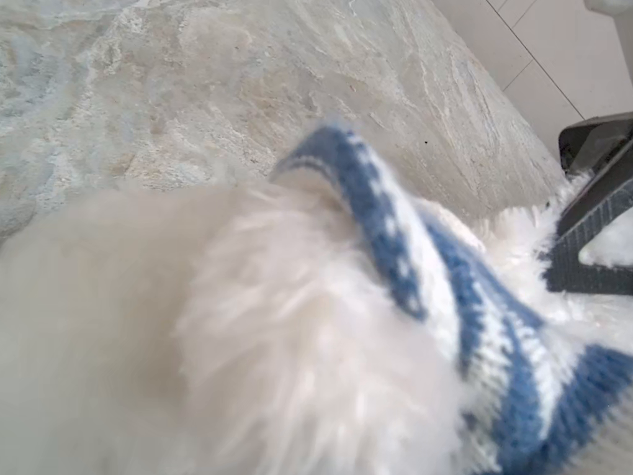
- Farther one, the spot at 251,156 or the spot at 499,54?
- The spot at 499,54 is more distant.
- How far is the spot at 609,268 from me, looking through this camera?
- Estimated at 5.6 in.
- How far off is the spot at 460,166 from whoever took this picture?
- 18.3 in, roughly.
- Find which of the spot at 414,160 and the spot at 571,173 lies farther from the camera.
- The spot at 414,160 is further away.
